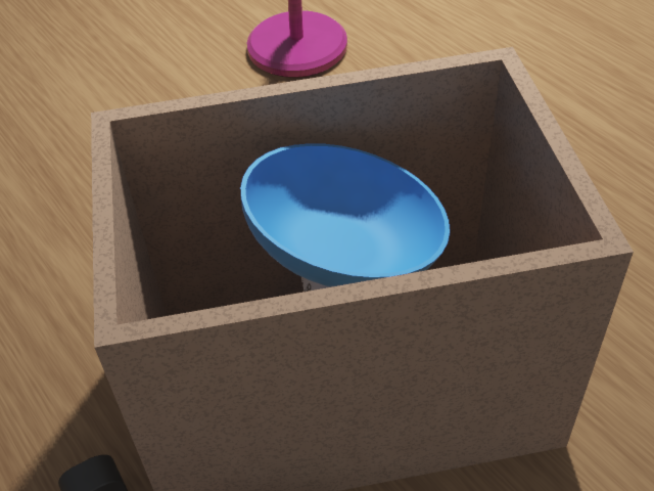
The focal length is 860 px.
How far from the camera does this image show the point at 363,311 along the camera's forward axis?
47.3cm

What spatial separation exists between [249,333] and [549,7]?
72.2 cm

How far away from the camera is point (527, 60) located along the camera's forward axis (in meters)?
0.962

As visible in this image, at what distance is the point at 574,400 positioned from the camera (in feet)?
1.949

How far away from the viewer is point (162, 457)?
0.546 metres

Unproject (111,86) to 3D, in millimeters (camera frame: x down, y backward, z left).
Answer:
(-180, -963, 244)

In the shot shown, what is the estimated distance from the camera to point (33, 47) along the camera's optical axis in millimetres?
1021

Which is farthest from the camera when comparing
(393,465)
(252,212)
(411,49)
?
(411,49)

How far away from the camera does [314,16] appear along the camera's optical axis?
39.63 inches

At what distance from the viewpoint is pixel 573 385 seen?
0.578 meters

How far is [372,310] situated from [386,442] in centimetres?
15.1

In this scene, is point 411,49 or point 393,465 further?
point 411,49

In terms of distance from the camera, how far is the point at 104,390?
2.272ft

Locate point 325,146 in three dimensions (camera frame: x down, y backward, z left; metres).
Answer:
(-0.070, -0.606, 0.001)

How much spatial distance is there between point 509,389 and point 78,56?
681 mm

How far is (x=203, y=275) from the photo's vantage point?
70.9 cm

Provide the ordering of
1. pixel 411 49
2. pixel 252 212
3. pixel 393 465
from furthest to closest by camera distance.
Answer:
pixel 411 49
pixel 393 465
pixel 252 212

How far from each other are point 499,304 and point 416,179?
13.8 cm

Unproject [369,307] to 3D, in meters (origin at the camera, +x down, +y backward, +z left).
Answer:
(0.034, -0.471, -0.023)

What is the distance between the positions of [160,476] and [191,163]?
21.9 centimetres

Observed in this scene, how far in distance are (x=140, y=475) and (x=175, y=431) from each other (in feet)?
0.450

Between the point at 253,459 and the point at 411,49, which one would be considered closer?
the point at 253,459

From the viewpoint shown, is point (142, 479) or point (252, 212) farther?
point (142, 479)
